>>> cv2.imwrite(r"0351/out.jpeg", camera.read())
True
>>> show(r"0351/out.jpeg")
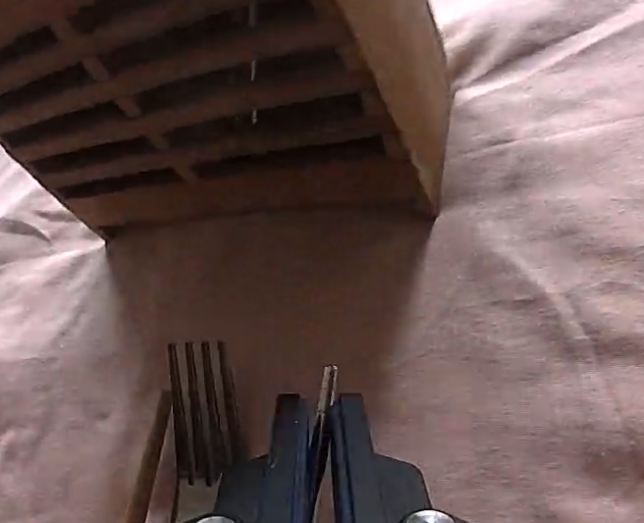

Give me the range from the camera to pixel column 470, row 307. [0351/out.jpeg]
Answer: about 6.0 inches
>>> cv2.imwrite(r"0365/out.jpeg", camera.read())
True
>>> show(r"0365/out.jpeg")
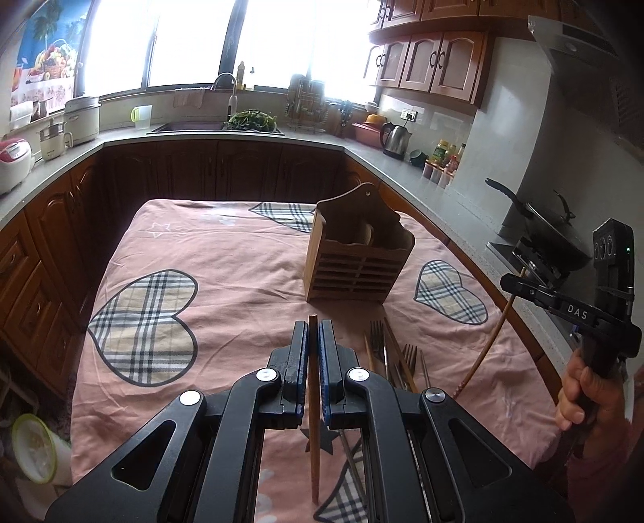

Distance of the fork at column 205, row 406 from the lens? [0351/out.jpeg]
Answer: about 6.4 inches
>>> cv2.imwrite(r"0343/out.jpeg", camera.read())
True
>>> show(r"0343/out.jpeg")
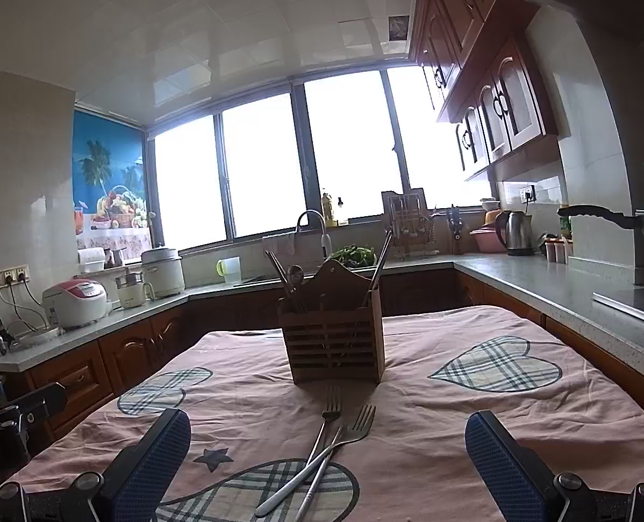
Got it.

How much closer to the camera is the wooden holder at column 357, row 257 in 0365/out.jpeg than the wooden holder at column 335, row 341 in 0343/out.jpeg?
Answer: 4.9 inches
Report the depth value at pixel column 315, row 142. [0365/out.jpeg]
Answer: about 50.1 inches
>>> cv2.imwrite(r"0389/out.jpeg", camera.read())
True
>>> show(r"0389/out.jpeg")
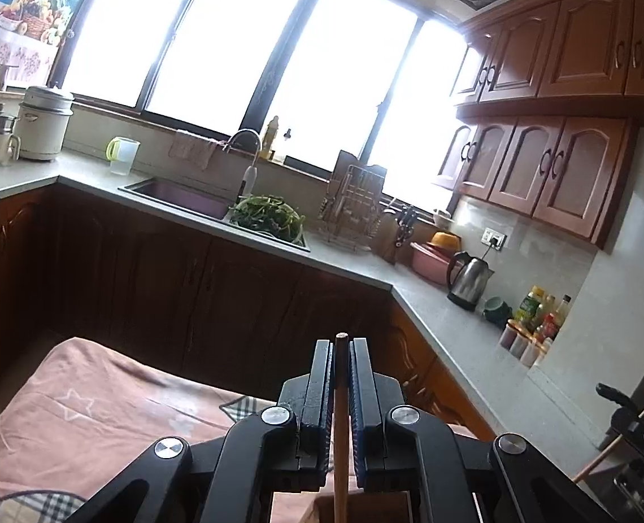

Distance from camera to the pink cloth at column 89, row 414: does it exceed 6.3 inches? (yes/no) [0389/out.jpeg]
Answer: yes
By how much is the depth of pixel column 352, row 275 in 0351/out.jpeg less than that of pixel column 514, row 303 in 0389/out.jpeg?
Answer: 46.0 inches
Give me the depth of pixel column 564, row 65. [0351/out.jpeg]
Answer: about 7.2 inches
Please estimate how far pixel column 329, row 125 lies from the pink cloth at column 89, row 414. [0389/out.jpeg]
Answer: about 71.7 inches
